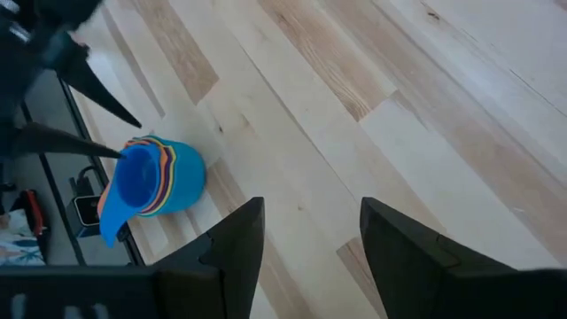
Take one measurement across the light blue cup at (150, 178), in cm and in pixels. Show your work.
Actual size: about 12.3 cm
Edge pixels: (99, 204), (198, 154)
Size in pixels = sqrt((198 - 99)^2 + (204 - 154)^2) = 111 px
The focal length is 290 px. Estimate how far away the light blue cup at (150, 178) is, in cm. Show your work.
Distance = focal length * actual size / size in pixels = 290 * 12.3 / 111 = 32.1 cm
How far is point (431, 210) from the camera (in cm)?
23.0
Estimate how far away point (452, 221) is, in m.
0.22
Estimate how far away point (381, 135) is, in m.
0.25
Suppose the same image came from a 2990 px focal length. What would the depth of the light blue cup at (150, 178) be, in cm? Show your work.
Distance = focal length * actual size / size in pixels = 2990 * 12.3 / 111 = 331.3 cm
